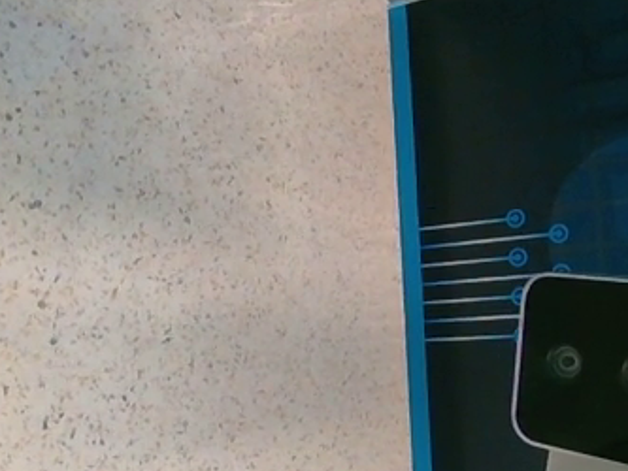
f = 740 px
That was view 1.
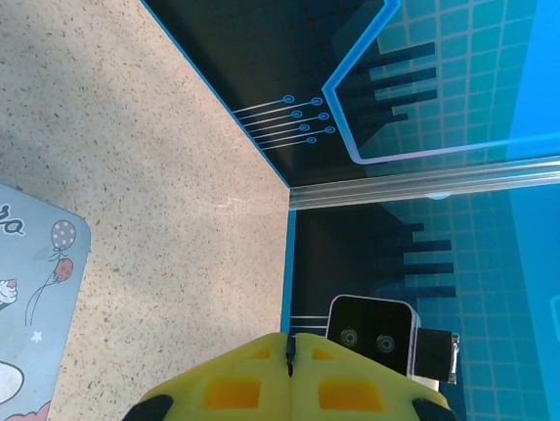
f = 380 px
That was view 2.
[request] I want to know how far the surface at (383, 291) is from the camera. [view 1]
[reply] The depth is 63.0 centimetres.
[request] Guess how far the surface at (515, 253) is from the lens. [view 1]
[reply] It's roughly 68.8 centimetres from the lens.
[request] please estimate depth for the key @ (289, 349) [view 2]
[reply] Approximately 8.0 centimetres.
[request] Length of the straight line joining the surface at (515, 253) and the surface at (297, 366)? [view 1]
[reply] ~28.5 centimetres
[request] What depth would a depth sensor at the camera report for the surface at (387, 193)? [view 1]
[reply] The camera is 65.9 centimetres from the surface at (387, 193).
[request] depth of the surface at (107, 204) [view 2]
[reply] Somewhere near 34.7 centimetres.
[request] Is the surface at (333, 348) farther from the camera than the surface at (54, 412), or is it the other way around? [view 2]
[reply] It's the surface at (54, 412).
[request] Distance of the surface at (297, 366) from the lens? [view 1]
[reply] 50.1 centimetres.
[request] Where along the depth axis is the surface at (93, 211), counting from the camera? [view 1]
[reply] 36.2 centimetres from the camera.
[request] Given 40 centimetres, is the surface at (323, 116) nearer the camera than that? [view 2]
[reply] No.
